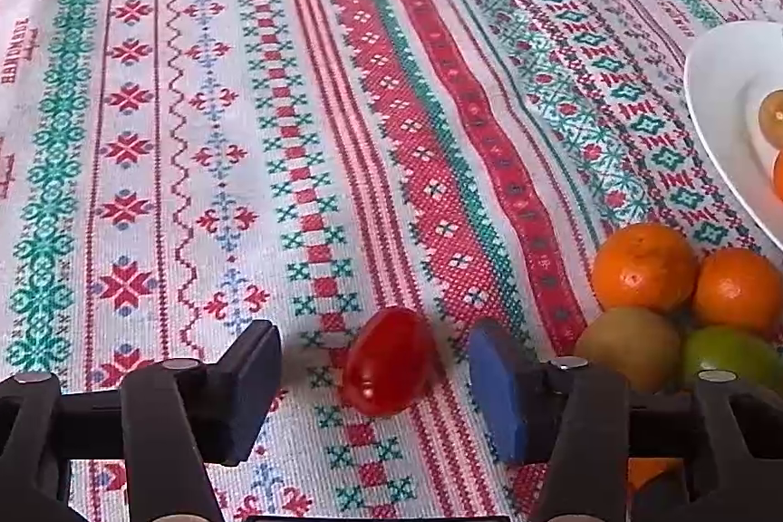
Along the image's vertical axis, the orange at (642, 264) is displaced from the cherry tomato at (391, 358) in this direction: up.
Horizontally in the image, the cherry tomato at (391, 358) is, relative to the tan round fruit at (633, 341), to the left.
To place the cherry tomato at (391, 358) at the orange at (642, 264), the robot would have to move it horizontally to the right in the image.
